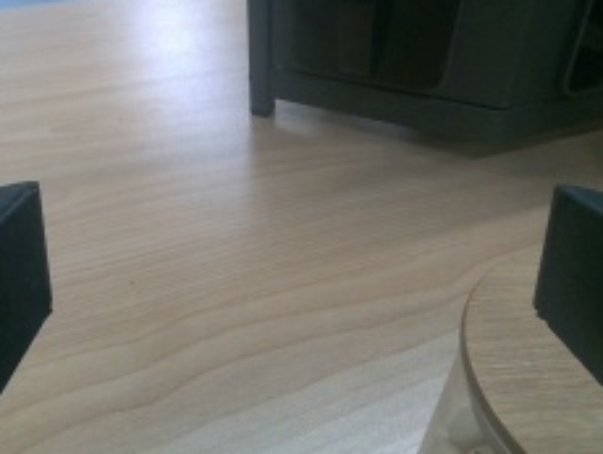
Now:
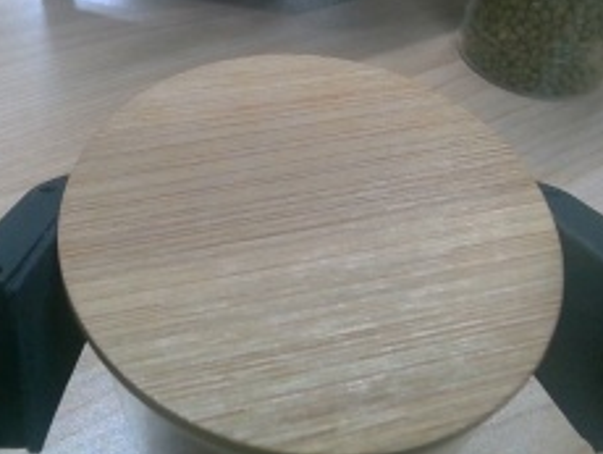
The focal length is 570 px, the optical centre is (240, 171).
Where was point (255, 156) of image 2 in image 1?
hidden
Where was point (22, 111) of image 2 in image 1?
[255, 226]
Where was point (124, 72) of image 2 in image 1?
[335, 199]
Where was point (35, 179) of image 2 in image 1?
[277, 289]
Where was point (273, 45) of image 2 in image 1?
[461, 186]
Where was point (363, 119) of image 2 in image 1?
out of view
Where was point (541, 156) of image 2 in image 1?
out of view
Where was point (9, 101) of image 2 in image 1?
[243, 216]
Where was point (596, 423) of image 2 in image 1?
on the gripper
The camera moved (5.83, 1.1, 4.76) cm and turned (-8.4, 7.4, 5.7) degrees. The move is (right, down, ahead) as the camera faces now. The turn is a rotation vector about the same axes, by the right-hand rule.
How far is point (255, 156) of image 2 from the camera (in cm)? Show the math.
In image 1: hidden, so can't triangulate
Estimated depth ≈ 7.9 cm
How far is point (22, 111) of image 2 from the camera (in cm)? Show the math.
In image 1: (255, 226)
Lens distortion: small
With the camera's turn undone = (255, 226) rotated by (8.4, -7.4, -5.7) degrees = (182, 144)
Parallax in x = 182 - 22 = 160 px
Pixels from centre = 182 - 240 = -58 px
Depth = (focal length · move right - pixels from centre · move ahead) / parallax = (570 · 5.83 - (-58) · 4.76) / 160 = (3323.1 - (-276.08)) / 160 = 3599.18 / 160 = 22.5 cm
